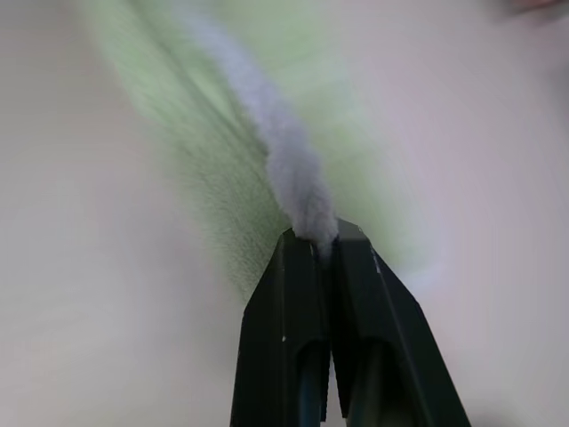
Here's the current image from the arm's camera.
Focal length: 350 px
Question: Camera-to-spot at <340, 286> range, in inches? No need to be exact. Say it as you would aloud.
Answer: Three inches

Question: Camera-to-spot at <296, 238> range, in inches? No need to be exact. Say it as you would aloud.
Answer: Three inches

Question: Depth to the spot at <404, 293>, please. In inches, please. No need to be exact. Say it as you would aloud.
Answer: Three inches

